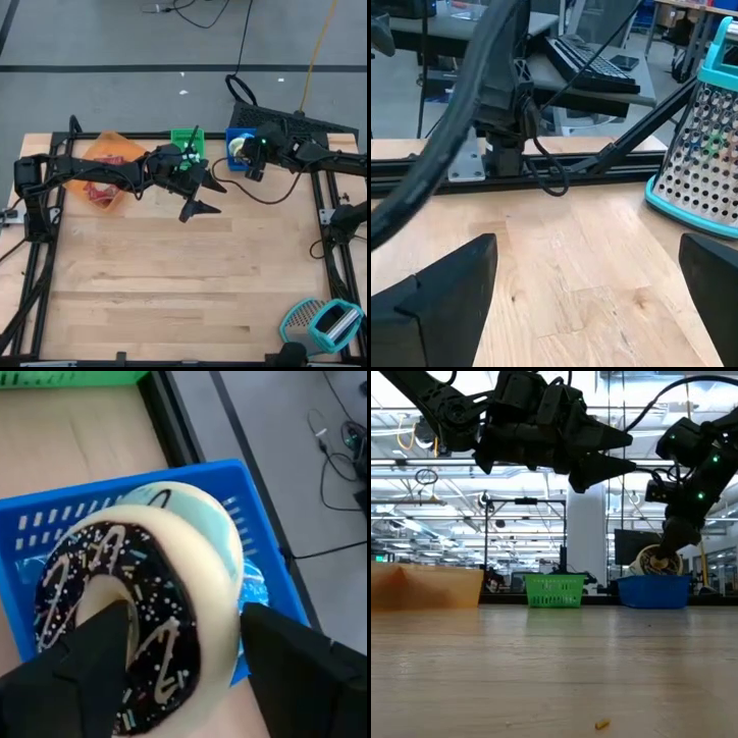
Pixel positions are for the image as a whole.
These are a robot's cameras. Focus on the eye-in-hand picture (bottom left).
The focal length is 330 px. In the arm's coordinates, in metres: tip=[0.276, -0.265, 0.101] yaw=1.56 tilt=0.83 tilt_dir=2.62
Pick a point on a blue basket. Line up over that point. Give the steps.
Blue basket: at (3, 524)
Where the gripper would land: (183, 611)
Offset right in the image ≈ -0.056 m
Offset up in the image ≈ 0.041 m
Image right, in the arm's axes = (cos(yaw), sin(yaw)) = (cos(1.56), sin(1.56)) = (0.011, 1.000)
Image up, in the arm's axes = (-sin(yaw), cos(yaw)) = (-1.000, 0.011)
Move = offset right × image right + offset up × image up = -0.056 × (0.011, 1.000) + 0.041 × (-1.000, 0.011) = (-0.042, -0.056) m
New position = tip + move = (0.276, -0.265) + (-0.042, -0.056) = (0.234, -0.321) m
Length of the move = √((-0.042)² + (-0.056)²) = 0.070 m
Lined up already (within 0.02 m)? 0.070 ≥ 0.02, so no
